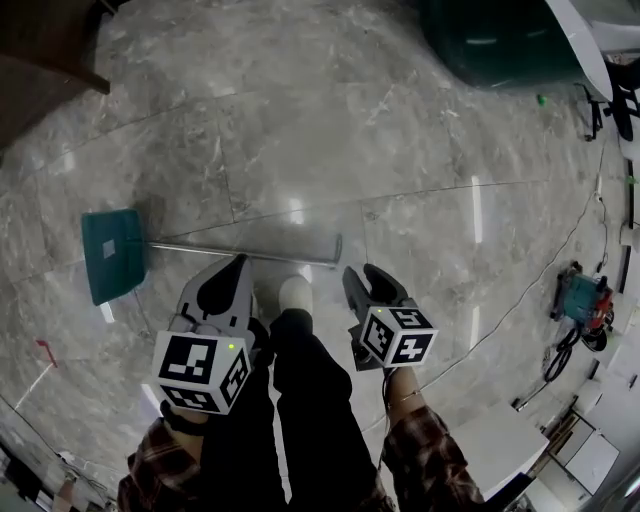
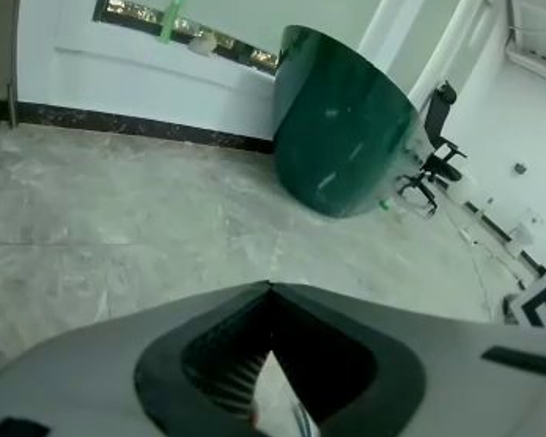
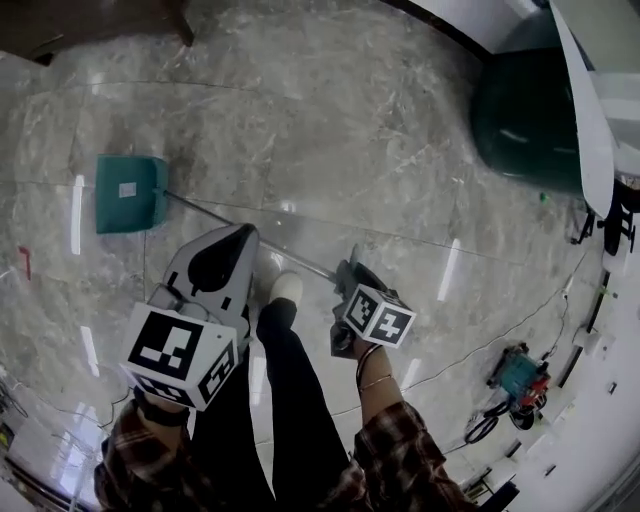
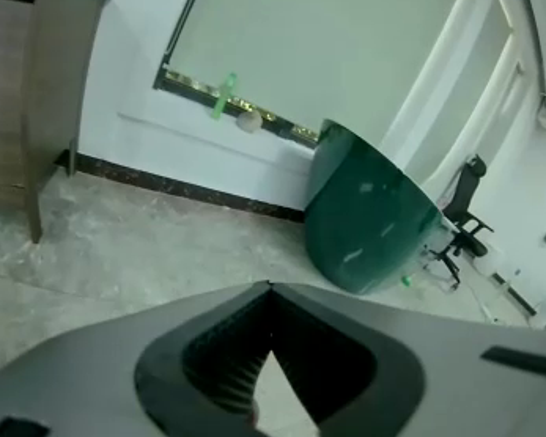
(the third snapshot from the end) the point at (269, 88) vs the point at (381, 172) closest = point at (381, 172)
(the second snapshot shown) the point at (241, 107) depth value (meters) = 1.115
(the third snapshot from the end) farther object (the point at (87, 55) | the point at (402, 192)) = point at (402, 192)
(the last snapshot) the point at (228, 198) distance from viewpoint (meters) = 1.286
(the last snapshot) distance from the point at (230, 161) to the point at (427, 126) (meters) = 1.464
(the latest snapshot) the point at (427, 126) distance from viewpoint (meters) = 1.501
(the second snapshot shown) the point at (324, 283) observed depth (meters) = 0.820
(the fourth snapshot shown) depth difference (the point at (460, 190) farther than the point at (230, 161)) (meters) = 0.792
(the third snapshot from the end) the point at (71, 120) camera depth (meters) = 0.752
